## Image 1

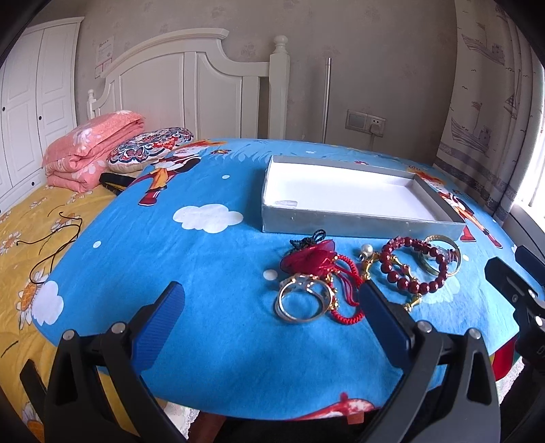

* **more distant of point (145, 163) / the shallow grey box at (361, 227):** Point (145, 163).
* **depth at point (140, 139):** 68.4 centimetres.
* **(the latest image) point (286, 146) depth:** 50.7 centimetres.
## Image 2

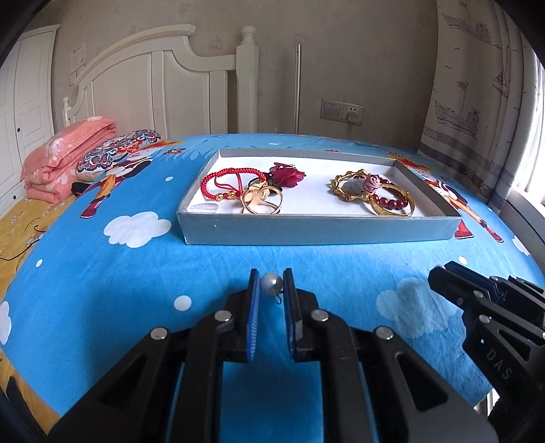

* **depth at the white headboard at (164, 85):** 71.5 centimetres.
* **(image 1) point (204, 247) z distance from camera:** 20.3 centimetres.
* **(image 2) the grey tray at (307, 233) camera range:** 16.5 centimetres.
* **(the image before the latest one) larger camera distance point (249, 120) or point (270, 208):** Point (249, 120).
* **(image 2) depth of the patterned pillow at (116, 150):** 51.7 centimetres.
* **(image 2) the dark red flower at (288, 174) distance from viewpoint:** 24.4 centimetres.
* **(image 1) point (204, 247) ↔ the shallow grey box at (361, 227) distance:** 16.6 centimetres.
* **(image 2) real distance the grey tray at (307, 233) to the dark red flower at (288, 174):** 10.3 centimetres.
